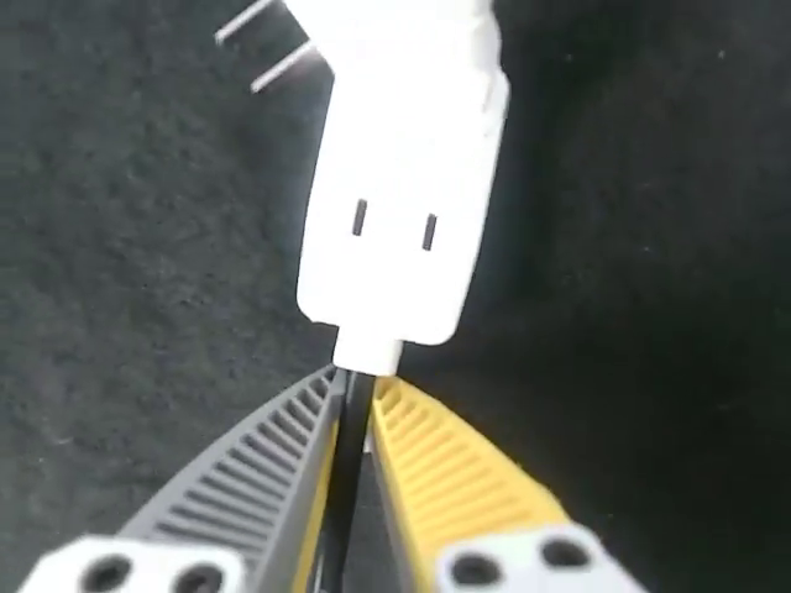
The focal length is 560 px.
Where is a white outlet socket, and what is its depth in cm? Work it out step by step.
Position in the image: (396, 210)
Endpoints: (312, 188), (492, 180)
Apparent size = √((492 − 312)² + (188 − 180)²) = 180 px
True size ≈ 3.2 cm
Distance from the camera = focal length × true size / apparent size = 560 × 3.2 / 180 = 10.0 cm
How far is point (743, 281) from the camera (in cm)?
12.3
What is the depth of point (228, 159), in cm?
13.2
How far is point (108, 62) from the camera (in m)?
0.131
